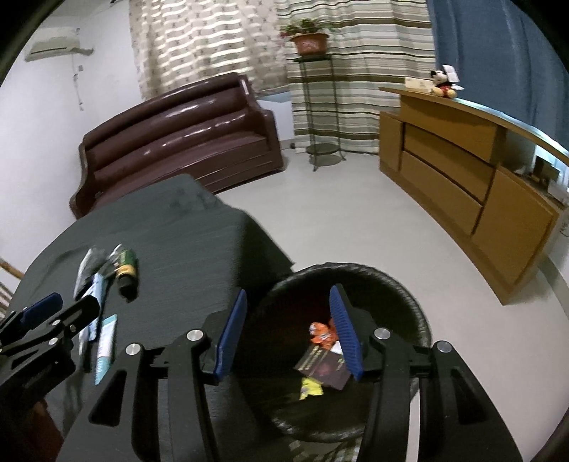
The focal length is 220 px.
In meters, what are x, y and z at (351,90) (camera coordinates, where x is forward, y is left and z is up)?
(1.498, -0.543, 1.264)

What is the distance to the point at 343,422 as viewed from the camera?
16.9 cm

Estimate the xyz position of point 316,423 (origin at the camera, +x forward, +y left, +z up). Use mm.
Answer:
(173, -31, -201)

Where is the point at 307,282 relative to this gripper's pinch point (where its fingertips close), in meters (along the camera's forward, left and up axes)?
(0.188, -0.028, -0.028)

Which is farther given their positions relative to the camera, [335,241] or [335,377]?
[335,241]

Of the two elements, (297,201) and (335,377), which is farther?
(297,201)

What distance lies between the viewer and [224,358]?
0.214ft

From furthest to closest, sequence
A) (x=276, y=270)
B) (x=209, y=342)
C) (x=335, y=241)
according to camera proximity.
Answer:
1. (x=335, y=241)
2. (x=276, y=270)
3. (x=209, y=342)

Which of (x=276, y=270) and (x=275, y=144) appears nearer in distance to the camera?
(x=276, y=270)

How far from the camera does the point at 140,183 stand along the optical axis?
1362mm

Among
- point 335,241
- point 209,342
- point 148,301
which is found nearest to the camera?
point 209,342

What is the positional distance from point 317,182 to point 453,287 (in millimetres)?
1151

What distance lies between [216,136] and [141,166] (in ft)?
2.529

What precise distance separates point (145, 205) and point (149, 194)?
0.175 ft

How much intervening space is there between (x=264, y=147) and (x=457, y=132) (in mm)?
1349

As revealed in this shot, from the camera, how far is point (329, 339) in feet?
1.069

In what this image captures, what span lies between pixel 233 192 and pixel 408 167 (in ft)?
4.145

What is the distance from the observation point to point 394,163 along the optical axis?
4.192 feet

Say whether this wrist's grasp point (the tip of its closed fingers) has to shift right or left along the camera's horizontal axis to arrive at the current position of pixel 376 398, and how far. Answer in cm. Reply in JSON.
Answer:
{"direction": "right", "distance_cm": 2.4}

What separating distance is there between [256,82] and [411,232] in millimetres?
1928

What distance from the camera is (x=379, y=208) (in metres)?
1.208

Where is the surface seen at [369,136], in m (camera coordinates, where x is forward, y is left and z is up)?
(1.700, -0.724, 0.913)

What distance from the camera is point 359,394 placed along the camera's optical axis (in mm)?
220

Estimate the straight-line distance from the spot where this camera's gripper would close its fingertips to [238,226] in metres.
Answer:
0.141

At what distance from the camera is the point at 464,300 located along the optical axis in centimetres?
65.5

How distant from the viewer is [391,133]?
1.183 metres

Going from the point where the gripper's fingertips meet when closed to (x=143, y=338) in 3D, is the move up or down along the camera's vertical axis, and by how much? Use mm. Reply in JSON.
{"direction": "down", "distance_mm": 51}
